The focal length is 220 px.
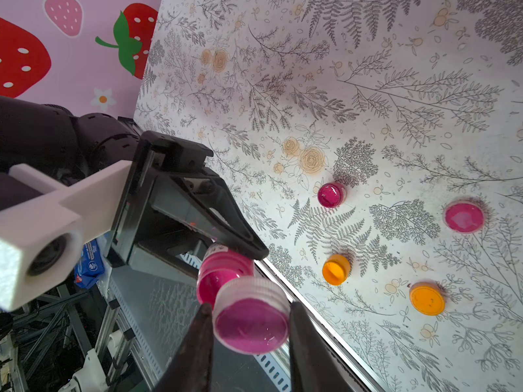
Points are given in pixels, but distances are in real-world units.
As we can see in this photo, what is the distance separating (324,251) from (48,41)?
0.686m

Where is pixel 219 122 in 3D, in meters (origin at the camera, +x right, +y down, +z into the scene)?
(-0.087, -0.139, 0.437)

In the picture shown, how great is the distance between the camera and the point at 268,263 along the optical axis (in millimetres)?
406

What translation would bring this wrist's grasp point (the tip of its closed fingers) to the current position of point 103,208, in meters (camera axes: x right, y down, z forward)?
(-0.098, -0.042, 0.041)

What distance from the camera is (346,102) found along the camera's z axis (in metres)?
0.311

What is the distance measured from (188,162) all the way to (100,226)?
2.82 inches

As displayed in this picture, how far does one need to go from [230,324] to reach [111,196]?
4.41 inches

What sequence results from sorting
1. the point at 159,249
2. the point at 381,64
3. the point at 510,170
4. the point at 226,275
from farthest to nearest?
the point at 381,64 → the point at 510,170 → the point at 159,249 → the point at 226,275

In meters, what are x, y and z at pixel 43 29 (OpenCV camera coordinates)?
(-0.456, -0.324, 0.427)

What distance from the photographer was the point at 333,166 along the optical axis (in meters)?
0.329

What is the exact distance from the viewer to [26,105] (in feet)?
0.514

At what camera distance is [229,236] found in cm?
13.5

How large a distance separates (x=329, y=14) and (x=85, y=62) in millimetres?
564

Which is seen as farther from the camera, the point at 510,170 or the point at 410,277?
the point at 410,277

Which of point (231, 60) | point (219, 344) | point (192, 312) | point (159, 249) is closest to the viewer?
point (159, 249)

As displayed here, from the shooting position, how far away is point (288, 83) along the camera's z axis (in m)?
0.354

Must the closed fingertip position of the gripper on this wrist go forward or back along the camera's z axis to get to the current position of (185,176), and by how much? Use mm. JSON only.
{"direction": "forward", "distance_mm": 57}

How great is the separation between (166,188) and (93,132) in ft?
0.387

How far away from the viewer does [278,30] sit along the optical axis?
354 mm

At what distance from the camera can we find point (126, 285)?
68.9cm

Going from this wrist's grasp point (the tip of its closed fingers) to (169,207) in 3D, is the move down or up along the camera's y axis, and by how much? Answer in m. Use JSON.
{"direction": "up", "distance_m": 0.042}

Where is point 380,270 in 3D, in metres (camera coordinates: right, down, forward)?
(0.161, 0.094, 0.308)

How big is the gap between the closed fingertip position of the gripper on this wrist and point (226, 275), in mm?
32

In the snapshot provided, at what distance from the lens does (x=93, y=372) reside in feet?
2.592

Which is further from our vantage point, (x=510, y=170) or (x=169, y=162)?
(x=510, y=170)

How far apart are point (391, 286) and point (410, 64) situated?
0.861 feet

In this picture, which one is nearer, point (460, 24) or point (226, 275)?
point (226, 275)
